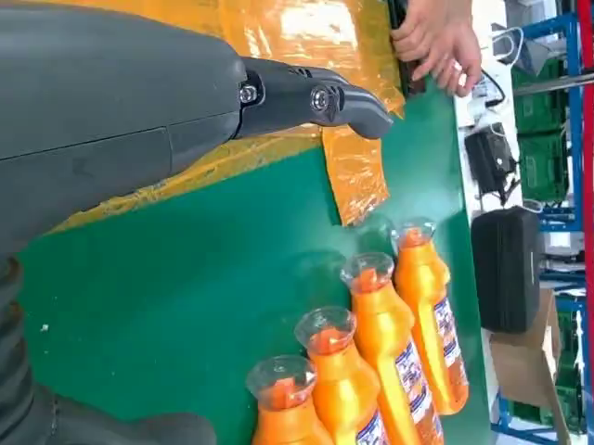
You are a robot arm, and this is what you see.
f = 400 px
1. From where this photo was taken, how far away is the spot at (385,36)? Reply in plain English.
Looks like 21.9 in.
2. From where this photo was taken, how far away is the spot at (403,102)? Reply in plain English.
Looks like 23.2 in.
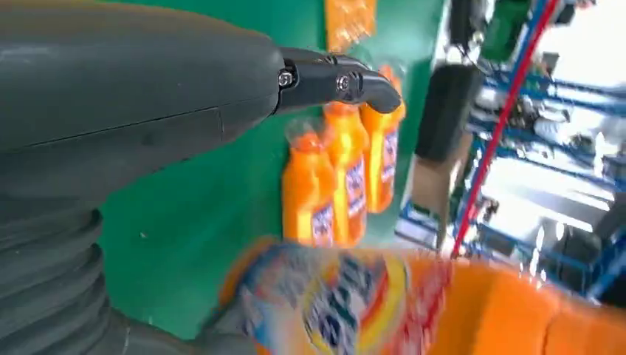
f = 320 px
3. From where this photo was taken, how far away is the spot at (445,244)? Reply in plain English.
Looks like 33.9 in.
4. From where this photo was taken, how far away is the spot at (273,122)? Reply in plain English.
Looks like 14.7 in.
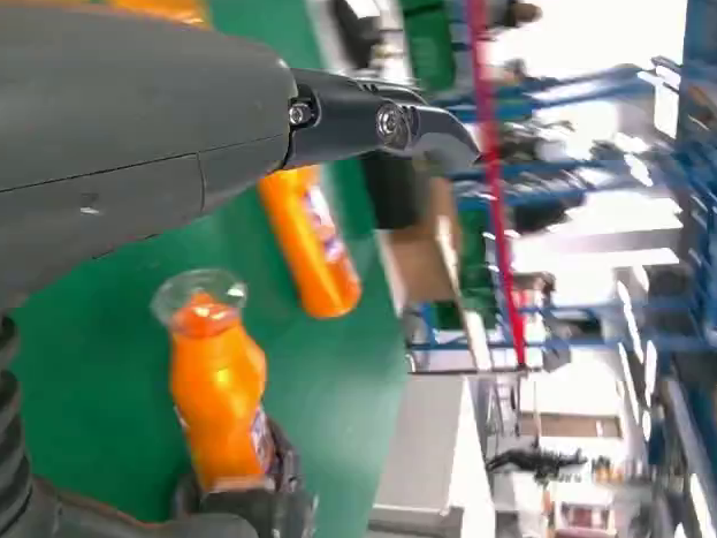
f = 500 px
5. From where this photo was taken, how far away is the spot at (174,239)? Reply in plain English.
Looks like 17.5 in.
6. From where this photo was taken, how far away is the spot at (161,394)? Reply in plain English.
Looks like 16.3 in.
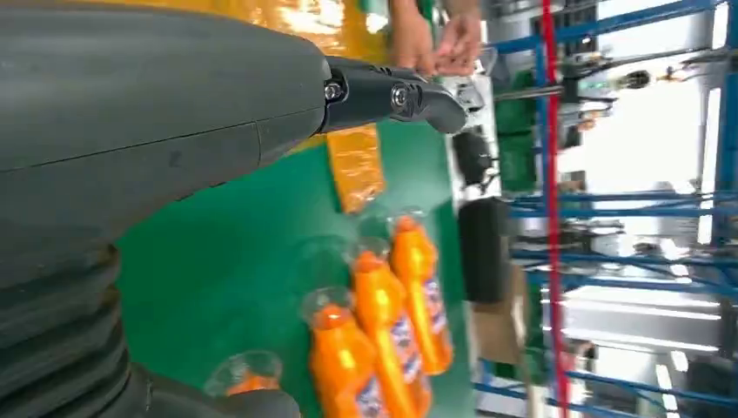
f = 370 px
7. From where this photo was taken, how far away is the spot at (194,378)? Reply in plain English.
Looks like 12.2 in.
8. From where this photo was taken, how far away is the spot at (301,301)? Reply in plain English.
Looks like 16.7 in.
